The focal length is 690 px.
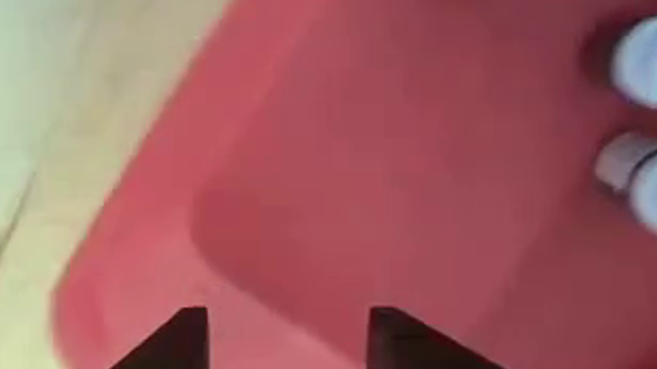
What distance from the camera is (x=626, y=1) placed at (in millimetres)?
179

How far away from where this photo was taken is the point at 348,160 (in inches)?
7.45

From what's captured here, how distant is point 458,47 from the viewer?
182 millimetres

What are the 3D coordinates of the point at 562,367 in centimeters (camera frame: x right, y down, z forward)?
(6.5, 5.2, 20.0)

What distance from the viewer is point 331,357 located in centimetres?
20.2

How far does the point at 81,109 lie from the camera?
18.9 centimetres

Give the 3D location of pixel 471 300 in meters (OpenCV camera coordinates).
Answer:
(0.039, 0.032, 0.196)

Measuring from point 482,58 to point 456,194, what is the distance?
0.04m

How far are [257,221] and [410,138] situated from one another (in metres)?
0.05

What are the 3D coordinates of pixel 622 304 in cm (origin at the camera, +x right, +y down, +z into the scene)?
(7.8, 3.3, 19.5)

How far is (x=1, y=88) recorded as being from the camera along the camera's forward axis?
0.19 m

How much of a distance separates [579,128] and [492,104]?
0.02 meters

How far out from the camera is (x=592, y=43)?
18.1cm

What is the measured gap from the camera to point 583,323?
0.645 feet

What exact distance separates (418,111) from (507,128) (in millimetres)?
23

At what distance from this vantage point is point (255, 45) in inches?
7.22

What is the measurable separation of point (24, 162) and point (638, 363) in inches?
7.17

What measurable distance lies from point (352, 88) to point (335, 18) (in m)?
0.02

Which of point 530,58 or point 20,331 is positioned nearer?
point 530,58
